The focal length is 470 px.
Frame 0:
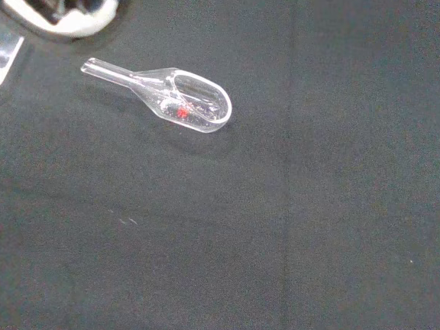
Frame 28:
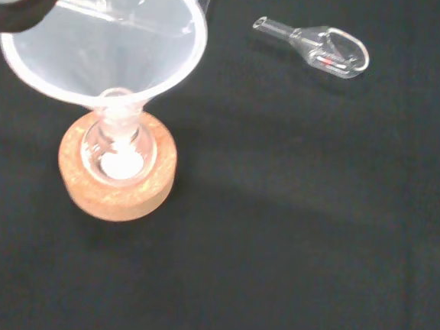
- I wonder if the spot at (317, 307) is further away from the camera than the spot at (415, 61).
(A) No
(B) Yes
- (A)
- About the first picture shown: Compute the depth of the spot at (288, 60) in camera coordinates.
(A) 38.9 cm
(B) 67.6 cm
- (A)
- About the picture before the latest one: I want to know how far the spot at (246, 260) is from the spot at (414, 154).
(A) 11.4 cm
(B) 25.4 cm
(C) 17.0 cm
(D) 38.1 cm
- (C)
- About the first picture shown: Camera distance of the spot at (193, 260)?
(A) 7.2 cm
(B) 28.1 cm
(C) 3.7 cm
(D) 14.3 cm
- (B)
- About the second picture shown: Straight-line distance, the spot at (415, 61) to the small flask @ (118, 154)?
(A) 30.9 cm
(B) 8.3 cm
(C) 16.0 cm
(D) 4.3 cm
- (A)
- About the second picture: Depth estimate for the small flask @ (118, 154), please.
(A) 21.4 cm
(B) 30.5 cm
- (B)
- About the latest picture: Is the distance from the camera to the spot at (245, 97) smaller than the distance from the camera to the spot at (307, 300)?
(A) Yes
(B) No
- (B)
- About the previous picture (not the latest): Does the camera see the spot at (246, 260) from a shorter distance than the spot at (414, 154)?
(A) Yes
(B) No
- (A)
